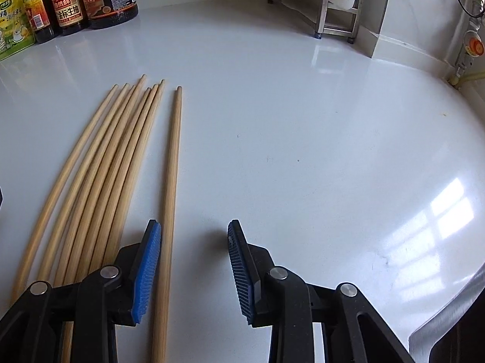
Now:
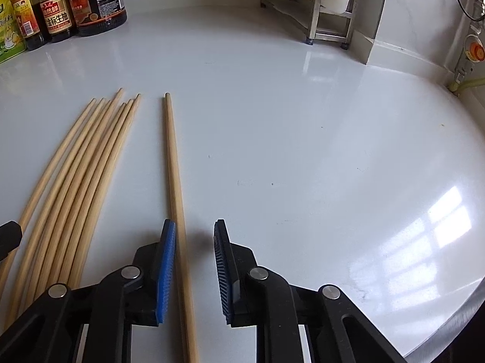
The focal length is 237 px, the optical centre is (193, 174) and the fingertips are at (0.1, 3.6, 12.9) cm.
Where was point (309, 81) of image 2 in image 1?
[317, 74]
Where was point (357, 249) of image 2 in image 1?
[362, 241]
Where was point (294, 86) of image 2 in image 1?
[302, 78]
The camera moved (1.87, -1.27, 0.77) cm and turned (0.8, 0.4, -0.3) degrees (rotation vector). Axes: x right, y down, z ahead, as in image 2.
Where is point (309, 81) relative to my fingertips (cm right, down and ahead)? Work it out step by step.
In image 1: (317, 74)
Lens distortion: too large to triangulate
Depth ≈ 22.0 cm
Right of the camera ≈ 12.5 cm
Down from the camera ≈ -10.0 cm
From the fingertips = (right, down, depth) − fingertips = (12.5, -10.0, 22.0) − (0.1, 3.6, 12.9) = (12.4, -13.6, 9.1) cm
Is that point where the fingertips would close? no
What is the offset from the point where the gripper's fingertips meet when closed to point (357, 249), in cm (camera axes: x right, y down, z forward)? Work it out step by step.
In image 1: (362, 241)
Lens distortion: too large to triangulate
Depth ≈ 11.7 cm
Right of the camera ≈ 10.3 cm
Down from the camera ≈ 4.7 cm
From the fingertips = (right, down, depth) − fingertips = (10.3, 4.7, 11.7) − (0.1, 3.6, 12.9) = (10.2, 1.1, -1.2) cm
Is that point where the fingertips would close? no
